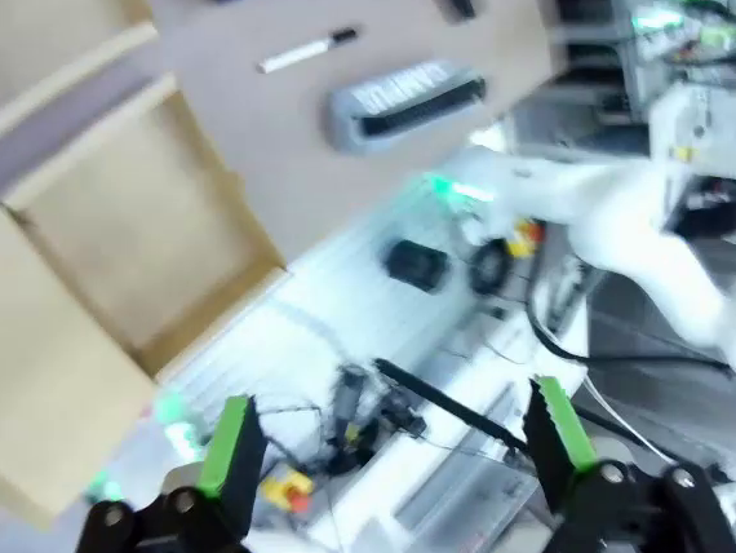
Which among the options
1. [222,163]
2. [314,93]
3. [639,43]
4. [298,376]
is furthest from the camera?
[639,43]

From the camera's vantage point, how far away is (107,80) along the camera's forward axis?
383 mm

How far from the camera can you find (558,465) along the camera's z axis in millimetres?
107

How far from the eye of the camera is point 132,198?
1.444 feet

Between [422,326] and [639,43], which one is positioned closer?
[422,326]

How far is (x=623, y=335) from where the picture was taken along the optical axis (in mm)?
2845

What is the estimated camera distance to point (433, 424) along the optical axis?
0.993 metres

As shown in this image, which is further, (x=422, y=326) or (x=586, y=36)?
(x=586, y=36)

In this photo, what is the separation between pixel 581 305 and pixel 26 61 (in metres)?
1.478

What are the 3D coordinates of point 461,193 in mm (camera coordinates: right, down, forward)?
(188, -167, 920)

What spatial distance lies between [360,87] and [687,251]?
23.91 inches

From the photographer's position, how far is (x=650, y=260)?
0.666 meters

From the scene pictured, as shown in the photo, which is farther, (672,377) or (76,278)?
(672,377)

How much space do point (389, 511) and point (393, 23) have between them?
38.12 inches

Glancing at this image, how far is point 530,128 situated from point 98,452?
85.48 inches

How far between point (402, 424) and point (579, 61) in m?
2.074

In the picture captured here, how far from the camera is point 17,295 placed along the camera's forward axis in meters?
0.309

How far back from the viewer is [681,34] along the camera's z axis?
56.86 inches

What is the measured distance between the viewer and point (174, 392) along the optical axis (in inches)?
26.74

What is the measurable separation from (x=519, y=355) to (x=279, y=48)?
94.1 centimetres

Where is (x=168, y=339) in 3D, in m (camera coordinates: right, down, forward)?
(-0.219, 0.068, 0.480)

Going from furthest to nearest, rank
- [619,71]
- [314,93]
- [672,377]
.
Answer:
[672,377], [619,71], [314,93]

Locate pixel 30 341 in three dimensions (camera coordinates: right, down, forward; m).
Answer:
(-0.286, 0.054, 0.322)
